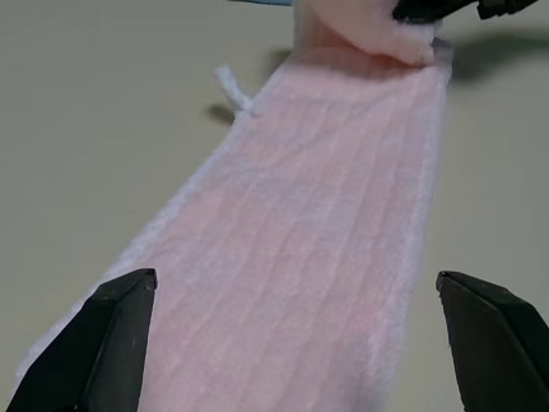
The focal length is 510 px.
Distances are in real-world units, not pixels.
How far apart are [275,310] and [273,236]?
0.044 m

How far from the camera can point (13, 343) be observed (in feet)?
0.647

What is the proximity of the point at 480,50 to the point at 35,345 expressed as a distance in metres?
0.403

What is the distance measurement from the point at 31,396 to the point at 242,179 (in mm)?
203

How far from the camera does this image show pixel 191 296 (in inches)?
8.05

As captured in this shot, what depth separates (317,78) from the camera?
14.72 inches

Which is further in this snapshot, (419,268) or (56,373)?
(419,268)

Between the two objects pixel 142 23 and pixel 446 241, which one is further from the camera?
pixel 142 23

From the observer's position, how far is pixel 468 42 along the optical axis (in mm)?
449

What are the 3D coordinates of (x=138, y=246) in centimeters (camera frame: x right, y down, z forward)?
(-6.5, 2.0, 23.5)

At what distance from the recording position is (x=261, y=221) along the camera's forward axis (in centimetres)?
24.2

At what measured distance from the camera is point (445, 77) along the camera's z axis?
1.268ft

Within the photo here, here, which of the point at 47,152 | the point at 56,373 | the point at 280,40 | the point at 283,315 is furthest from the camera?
the point at 280,40

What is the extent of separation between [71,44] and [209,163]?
10.10 inches

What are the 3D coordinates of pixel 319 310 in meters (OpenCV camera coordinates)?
(0.018, 0.042, 0.200)

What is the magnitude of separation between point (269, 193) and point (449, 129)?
0.142m

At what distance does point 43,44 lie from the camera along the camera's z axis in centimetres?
46.1

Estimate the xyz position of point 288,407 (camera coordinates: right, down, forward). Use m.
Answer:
(0.005, 0.070, 0.170)

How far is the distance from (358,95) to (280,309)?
20.1 cm

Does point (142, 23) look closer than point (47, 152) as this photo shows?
No

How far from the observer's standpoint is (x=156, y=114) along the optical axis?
35.0 centimetres

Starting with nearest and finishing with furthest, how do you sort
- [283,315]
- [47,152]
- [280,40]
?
[283,315]
[47,152]
[280,40]

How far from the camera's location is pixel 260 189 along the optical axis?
0.862ft
